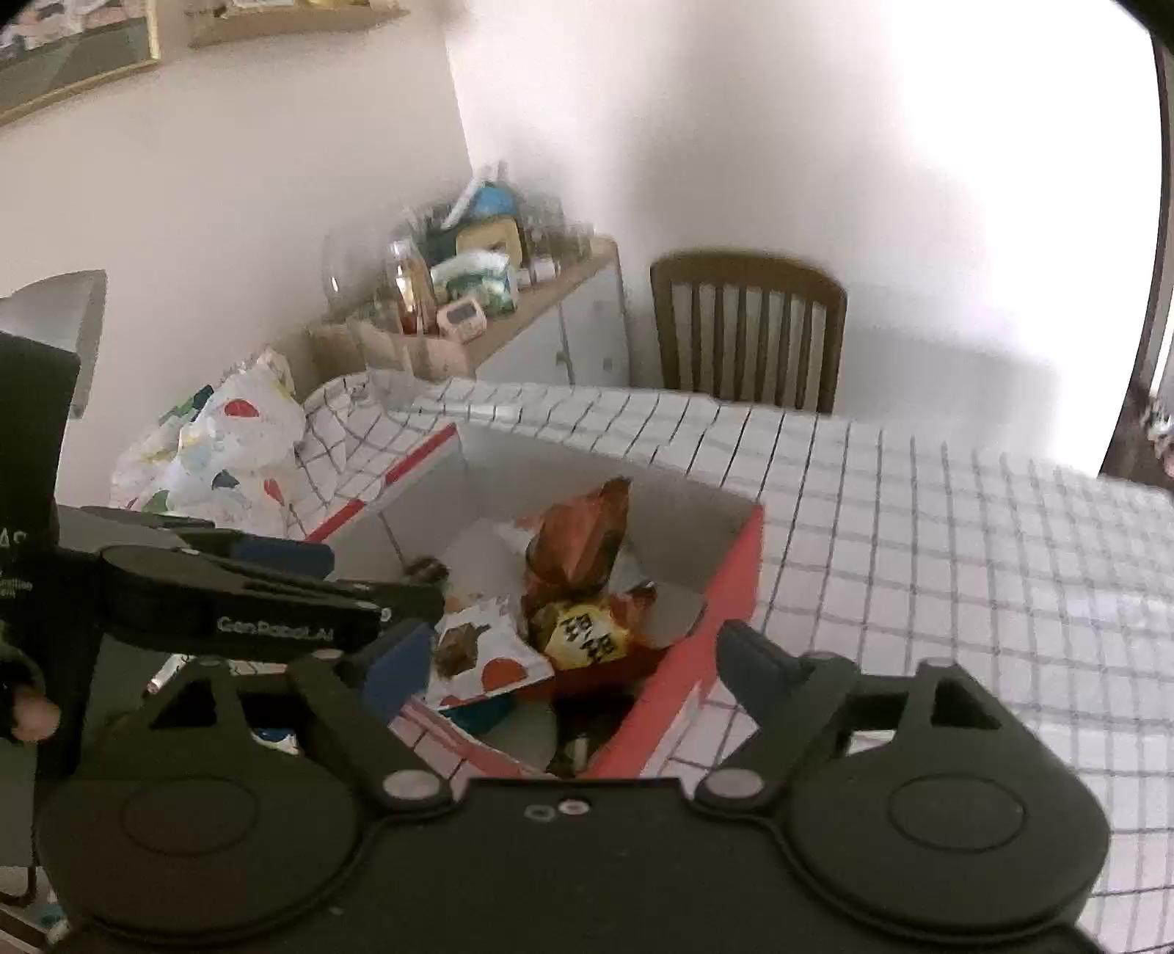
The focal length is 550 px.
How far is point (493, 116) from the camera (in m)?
1.026
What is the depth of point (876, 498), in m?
0.451
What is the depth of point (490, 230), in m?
0.964
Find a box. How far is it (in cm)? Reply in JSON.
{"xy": [695, 538], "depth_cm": 36.5}
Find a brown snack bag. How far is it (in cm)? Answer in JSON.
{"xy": [572, 551], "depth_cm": 32.6}
